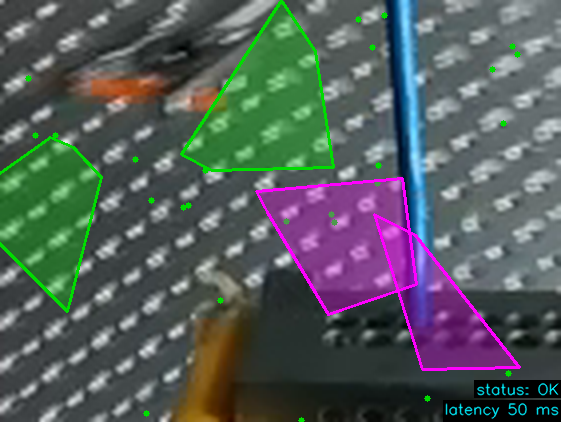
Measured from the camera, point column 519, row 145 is 42.8 centimetres away.
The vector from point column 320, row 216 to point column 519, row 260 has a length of 7.7 centimetres.
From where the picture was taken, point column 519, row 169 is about 43.1 centimetres away.
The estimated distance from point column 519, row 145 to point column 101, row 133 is 15.9 centimetres.
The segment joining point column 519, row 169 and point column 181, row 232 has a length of 13.5 centimetres.
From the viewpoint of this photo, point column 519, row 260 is 44.3 centimetres away.
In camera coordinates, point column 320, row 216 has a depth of 45.7 centimetres.
